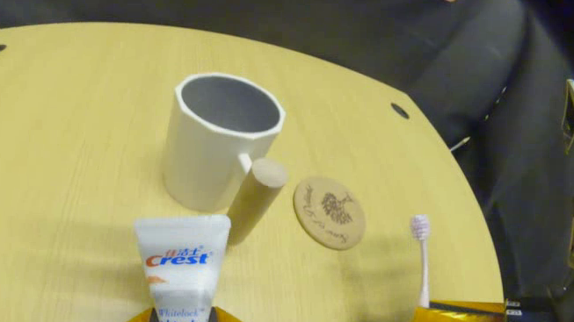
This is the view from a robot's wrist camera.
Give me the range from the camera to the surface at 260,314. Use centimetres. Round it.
Approximately 20 cm
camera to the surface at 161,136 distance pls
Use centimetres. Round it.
Approximately 29 cm
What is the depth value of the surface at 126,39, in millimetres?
Approximately 443 mm
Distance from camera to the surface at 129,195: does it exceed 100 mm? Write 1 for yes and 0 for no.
1
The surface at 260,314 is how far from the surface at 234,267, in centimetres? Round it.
Approximately 5 cm
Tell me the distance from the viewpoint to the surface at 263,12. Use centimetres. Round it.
Approximately 58 cm
